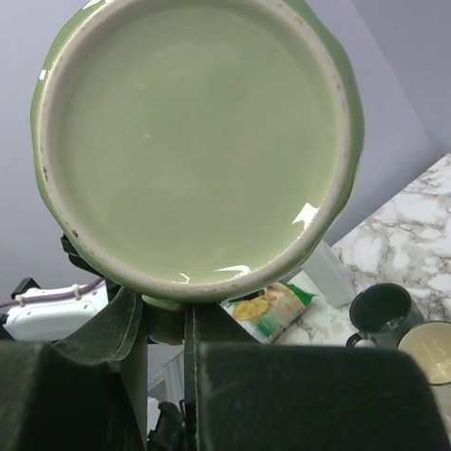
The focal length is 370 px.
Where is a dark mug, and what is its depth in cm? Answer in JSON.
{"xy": [384, 312], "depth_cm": 59.0}
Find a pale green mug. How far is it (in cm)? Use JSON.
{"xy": [196, 124], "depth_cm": 8.9}
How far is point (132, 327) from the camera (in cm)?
8.6
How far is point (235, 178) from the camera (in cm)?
8.9
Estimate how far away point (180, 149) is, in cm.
9.0
